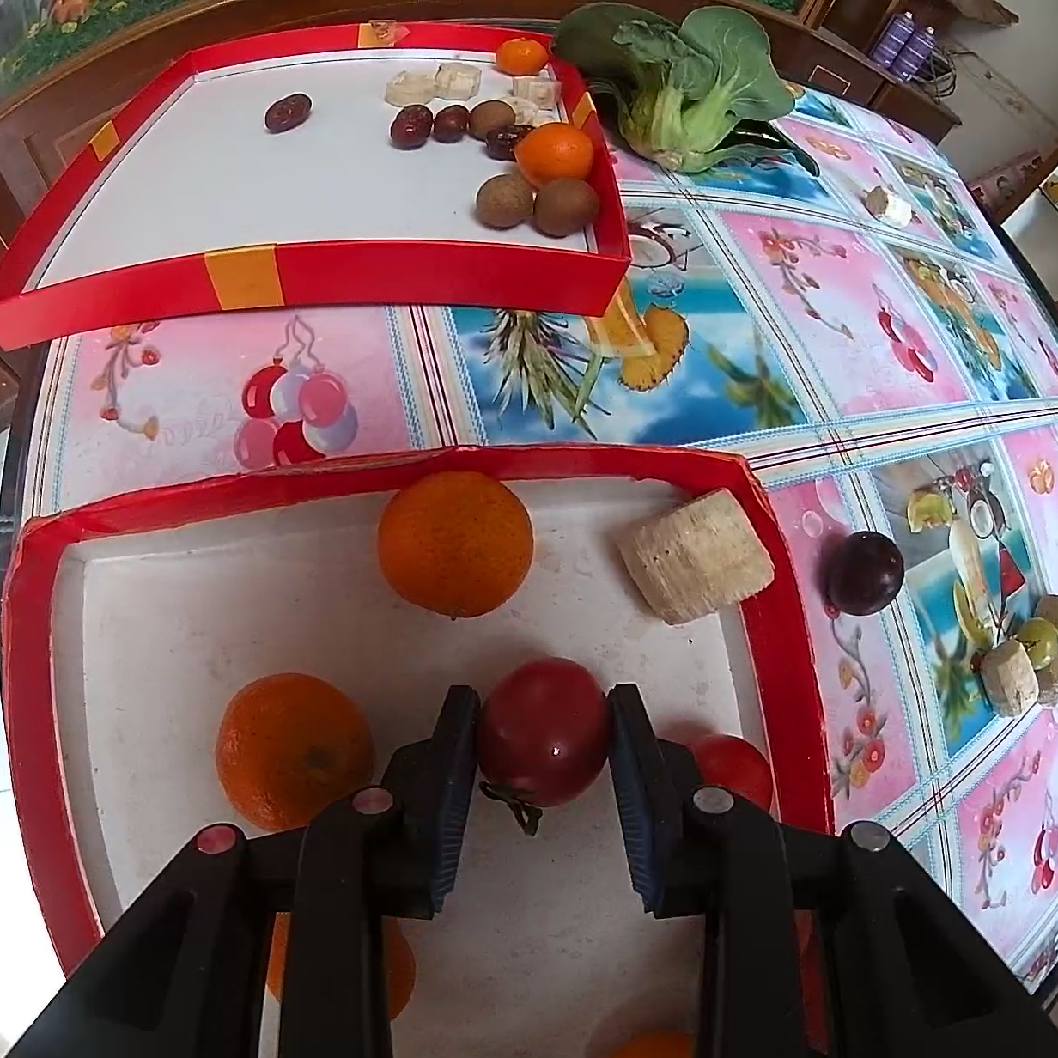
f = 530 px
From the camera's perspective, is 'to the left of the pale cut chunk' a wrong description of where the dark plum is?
yes
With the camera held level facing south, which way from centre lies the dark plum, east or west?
west
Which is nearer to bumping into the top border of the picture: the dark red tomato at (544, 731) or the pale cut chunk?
the pale cut chunk
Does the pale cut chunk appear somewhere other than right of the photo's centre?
no
